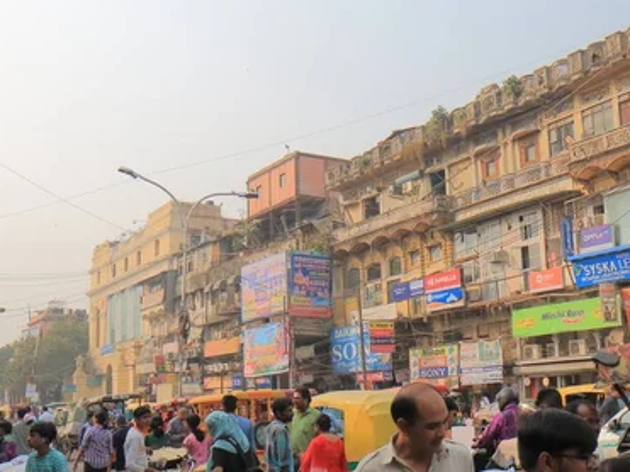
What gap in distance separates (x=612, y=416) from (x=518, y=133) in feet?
66.7

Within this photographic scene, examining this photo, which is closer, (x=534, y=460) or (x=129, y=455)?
(x=534, y=460)

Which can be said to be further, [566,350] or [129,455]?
[566,350]

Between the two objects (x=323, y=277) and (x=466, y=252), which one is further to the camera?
(x=323, y=277)

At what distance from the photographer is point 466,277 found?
32529 mm

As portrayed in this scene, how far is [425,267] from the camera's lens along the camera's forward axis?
35.5m

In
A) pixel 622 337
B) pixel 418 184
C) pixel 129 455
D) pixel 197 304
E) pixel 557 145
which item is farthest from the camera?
pixel 197 304

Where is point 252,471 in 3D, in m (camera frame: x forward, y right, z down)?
(6.98, -0.55, 2.09)

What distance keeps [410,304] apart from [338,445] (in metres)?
25.6

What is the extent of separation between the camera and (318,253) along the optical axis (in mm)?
40636

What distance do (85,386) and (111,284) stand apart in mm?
9712

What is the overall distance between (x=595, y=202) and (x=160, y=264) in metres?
39.6

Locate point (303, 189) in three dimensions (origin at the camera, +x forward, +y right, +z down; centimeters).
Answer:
(4494, -64, -263)

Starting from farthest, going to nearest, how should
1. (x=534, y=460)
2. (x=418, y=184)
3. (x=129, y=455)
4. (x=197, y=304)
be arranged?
(x=197, y=304)
(x=418, y=184)
(x=129, y=455)
(x=534, y=460)

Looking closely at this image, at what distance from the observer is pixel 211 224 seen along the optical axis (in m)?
61.9

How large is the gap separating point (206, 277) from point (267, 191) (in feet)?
25.6

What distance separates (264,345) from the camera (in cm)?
3996

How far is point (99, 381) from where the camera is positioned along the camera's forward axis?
70.7 metres

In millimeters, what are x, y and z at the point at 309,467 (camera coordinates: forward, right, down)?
(9321, -59, 2762)

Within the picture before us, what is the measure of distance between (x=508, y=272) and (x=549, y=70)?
25.9 feet

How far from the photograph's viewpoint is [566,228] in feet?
91.2

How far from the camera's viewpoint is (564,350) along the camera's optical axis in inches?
1069

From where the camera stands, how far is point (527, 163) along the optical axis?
30900 mm
